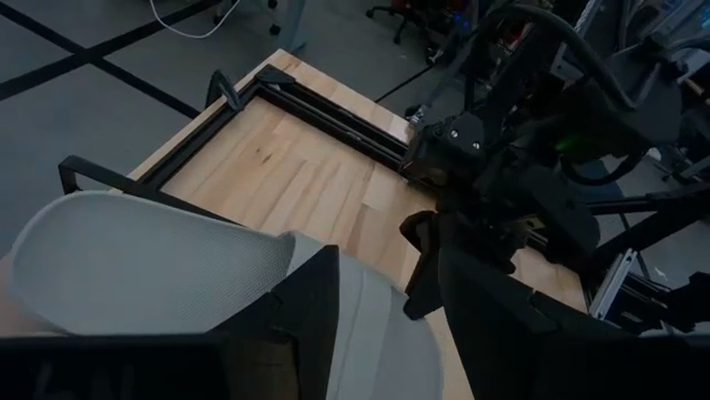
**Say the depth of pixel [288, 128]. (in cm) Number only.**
62.4

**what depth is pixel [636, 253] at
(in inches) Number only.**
26.1

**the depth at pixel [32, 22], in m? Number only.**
1.638

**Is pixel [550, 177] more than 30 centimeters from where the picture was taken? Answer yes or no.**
no

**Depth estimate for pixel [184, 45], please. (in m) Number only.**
2.022

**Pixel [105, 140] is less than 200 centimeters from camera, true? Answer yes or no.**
yes

